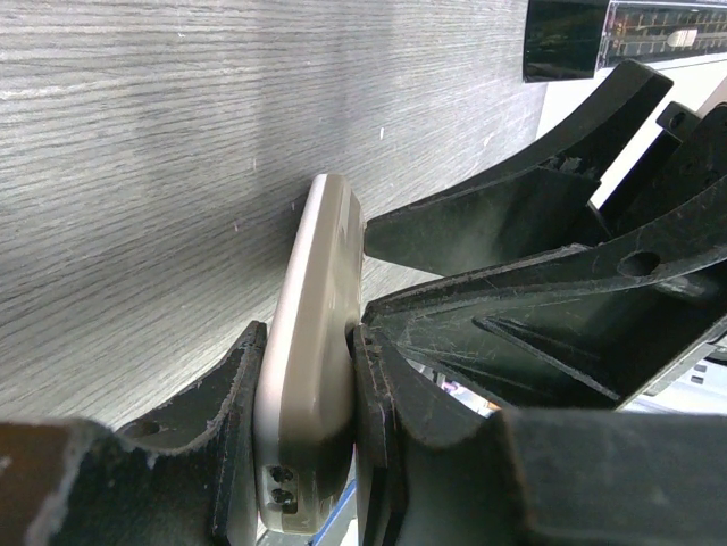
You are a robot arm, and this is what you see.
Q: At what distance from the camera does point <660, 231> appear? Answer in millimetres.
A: Somewhere near 137 millimetres.
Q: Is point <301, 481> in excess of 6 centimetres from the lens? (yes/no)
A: yes
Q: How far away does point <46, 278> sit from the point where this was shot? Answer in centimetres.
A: Approximately 10.9 centimetres.
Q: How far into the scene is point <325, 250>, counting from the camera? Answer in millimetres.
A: It's roughly 145 millimetres from the lens.
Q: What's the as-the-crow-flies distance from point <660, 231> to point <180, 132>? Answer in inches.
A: Estimated: 5.3 inches.
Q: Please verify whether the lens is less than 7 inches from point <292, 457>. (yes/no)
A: yes
